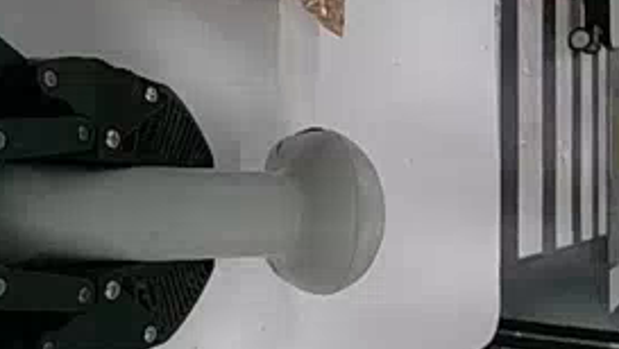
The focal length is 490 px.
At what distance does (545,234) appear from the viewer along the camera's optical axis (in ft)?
11.01

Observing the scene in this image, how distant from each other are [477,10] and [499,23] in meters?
2.49

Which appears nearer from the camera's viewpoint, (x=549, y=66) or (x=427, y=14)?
(x=427, y=14)

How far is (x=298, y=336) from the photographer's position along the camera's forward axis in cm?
29.4

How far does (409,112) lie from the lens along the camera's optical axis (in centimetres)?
40.2

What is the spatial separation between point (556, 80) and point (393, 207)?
3.87 m

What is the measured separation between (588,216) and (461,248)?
15.965 feet

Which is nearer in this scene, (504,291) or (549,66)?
(504,291)

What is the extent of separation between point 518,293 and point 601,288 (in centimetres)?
310.3

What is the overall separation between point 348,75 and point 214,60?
0.366 ft

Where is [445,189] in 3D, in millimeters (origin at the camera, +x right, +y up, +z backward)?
(127, -14, -447)

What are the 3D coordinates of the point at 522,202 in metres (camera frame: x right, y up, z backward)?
(1.345, -0.175, -2.975)

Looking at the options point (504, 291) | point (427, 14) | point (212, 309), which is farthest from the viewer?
point (504, 291)

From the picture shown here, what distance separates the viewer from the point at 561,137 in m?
3.75

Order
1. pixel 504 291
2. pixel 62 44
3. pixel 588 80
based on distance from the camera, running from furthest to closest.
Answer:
pixel 588 80 > pixel 504 291 > pixel 62 44

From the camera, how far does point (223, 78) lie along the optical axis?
0.26 metres

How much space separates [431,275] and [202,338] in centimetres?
24.2

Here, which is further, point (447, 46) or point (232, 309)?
point (447, 46)

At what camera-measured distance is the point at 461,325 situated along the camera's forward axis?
465 millimetres

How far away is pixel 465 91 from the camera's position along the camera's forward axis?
482 millimetres

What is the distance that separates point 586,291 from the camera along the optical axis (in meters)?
4.49

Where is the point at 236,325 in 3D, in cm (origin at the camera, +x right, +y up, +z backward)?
(-3.8, -8.0, -26.0)

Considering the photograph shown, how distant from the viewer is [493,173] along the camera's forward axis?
52.3 centimetres
